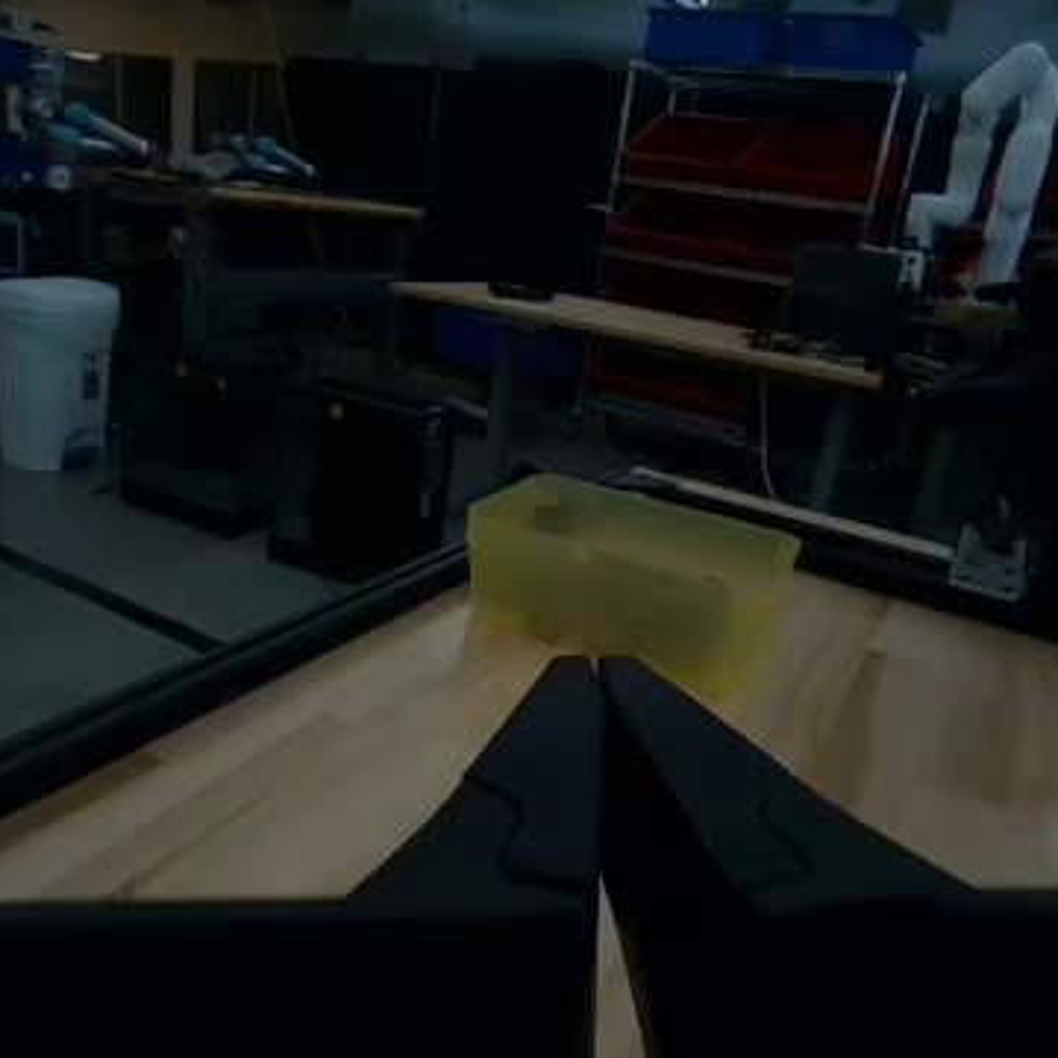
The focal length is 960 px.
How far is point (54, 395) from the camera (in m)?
3.129
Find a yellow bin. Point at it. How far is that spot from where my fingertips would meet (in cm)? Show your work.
Where the fingertips would meet: pixel (606, 704), depth ≈ 11.0 cm
Yellow bin: pixel (612, 571), depth ≈ 52.9 cm
Ahead = object depth − fingertip depth = 52.9 − 11.0 = 41.9 cm
Right of the fingertips ≈ 4.2 cm
Down from the fingertips ≈ 0.0 cm
Total distance = √(ahead² + right² + down²) = √(41.9² + 4.2² + 0.0²) = 42.1 cm
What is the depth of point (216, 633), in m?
2.279
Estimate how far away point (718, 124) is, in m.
3.785
